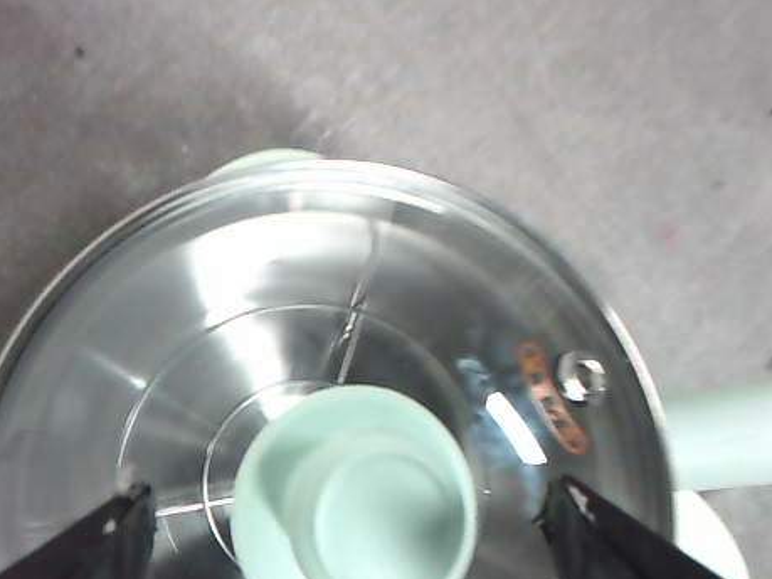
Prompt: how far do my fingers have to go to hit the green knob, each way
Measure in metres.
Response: left by 0.000, down by 0.004, forward by 0.004

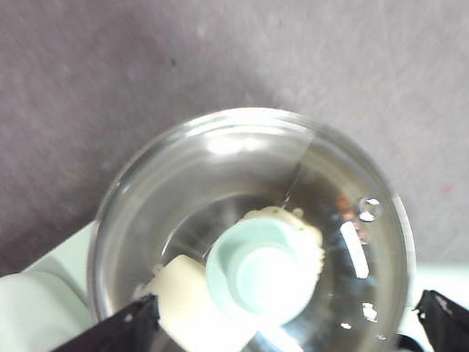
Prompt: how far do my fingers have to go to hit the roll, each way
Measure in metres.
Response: left by 0.052, down by 0.052, forward by 0.072

